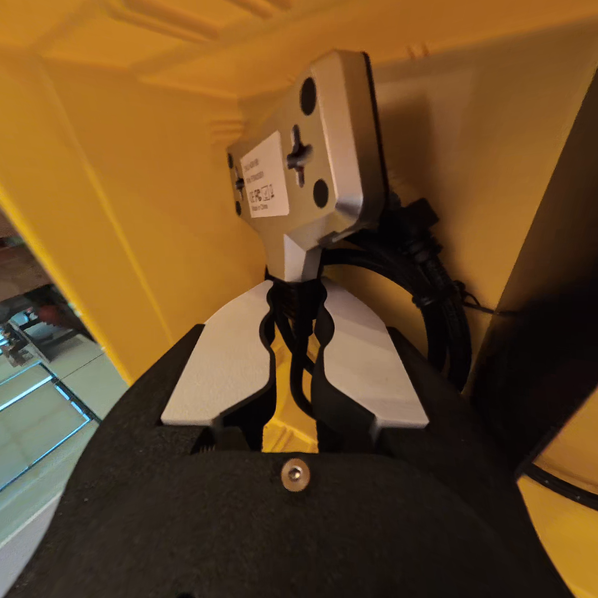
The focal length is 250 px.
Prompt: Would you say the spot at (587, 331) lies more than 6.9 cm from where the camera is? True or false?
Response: False.

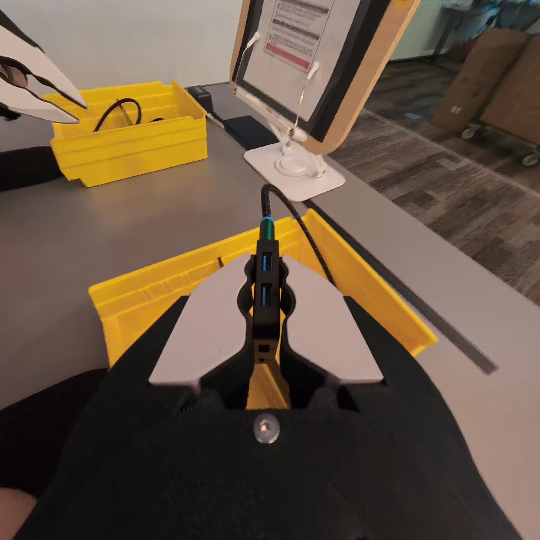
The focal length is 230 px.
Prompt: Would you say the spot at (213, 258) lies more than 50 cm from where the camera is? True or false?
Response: False.

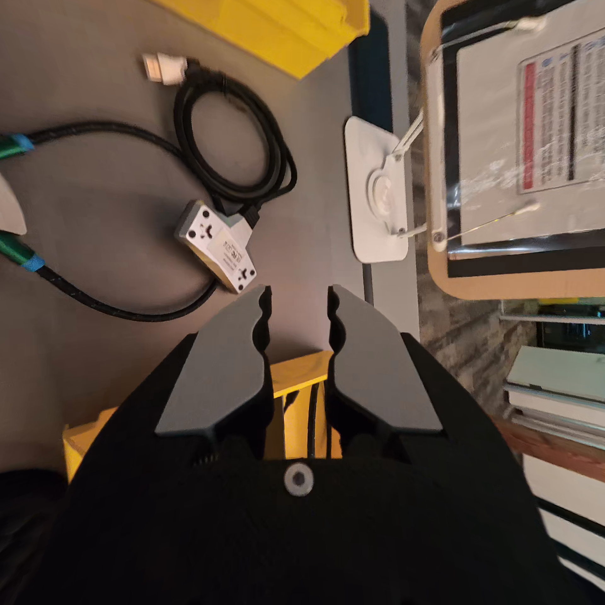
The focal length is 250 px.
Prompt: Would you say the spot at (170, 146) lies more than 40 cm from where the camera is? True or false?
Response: False.

